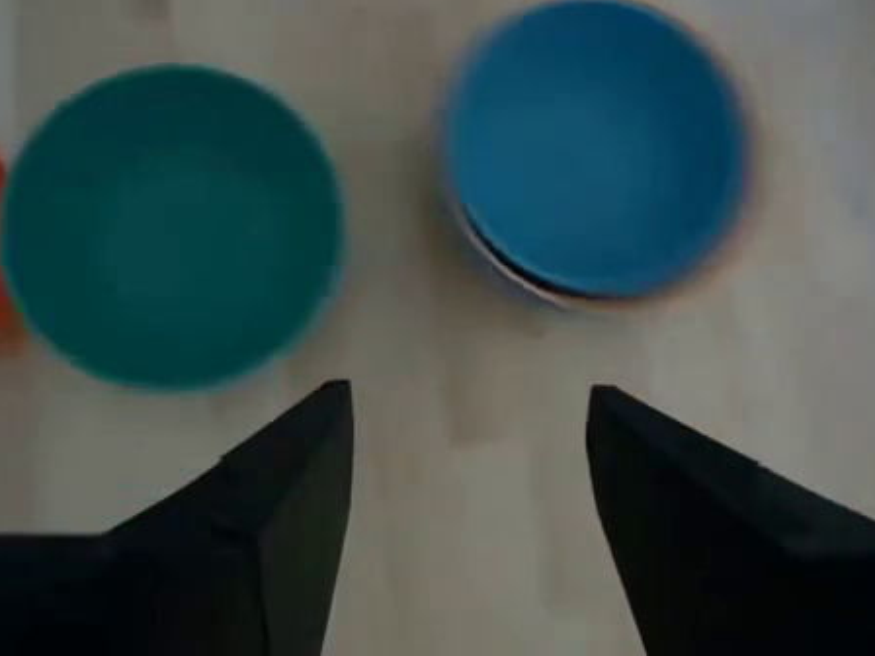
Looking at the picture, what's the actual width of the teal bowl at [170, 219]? 14.5 cm
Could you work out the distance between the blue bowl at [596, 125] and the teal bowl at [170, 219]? 22.6 cm
